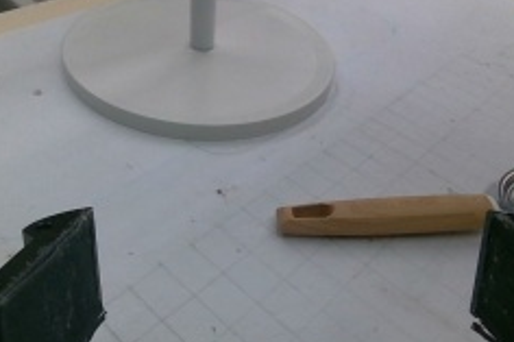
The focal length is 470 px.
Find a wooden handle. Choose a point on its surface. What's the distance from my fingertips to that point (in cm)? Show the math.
Where the fingertips would meet: pixel (280, 242), depth: about 11.4 cm
Wooden handle: pixel (436, 214), depth: about 25.4 cm
Ahead = object depth - fingertip depth = 25.4 - 11.4 = 14.0 cm
Right of the fingertips: about 9.6 cm
Down from the fingertips: about -0.5 cm
Total distance = sqrt(ahead^2 + right^2 + down^2) = sqrt(14.0^2 + 9.6^2 + (-0.5)^2) = 17.0 cm
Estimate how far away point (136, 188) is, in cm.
27.0
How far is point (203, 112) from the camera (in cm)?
30.9
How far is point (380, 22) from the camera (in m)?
0.457
